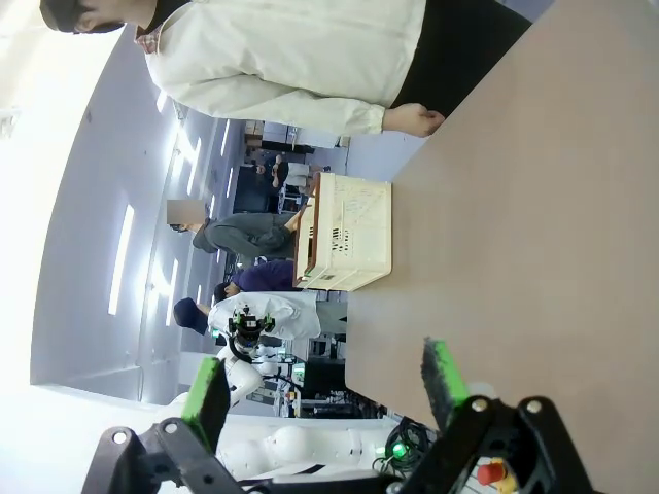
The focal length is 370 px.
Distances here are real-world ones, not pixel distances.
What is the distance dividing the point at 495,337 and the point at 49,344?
8.402ft

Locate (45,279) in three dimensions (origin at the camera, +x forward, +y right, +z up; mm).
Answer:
(1856, -1807, -161)

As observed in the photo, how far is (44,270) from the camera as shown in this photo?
6.032ft

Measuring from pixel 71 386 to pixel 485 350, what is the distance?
9.178 feet

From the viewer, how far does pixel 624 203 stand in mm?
283

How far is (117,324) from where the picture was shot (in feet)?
9.903

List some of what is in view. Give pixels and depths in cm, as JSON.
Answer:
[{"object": "Shopping basket", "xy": [345, 233], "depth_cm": 90.9}]

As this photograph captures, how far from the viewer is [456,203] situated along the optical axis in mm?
634

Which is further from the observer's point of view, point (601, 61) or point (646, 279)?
point (601, 61)

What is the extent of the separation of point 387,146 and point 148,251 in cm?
277.2

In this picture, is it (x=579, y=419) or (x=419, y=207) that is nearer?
(x=579, y=419)

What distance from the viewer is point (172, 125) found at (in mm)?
3976

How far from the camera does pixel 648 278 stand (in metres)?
0.249

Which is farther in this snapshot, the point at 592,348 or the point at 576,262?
the point at 576,262

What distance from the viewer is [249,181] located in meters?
5.515

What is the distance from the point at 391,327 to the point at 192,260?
16.928ft

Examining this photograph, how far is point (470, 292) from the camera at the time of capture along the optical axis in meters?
0.567

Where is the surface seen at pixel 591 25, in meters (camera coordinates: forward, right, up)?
(0.297, 0.315, 0.275)
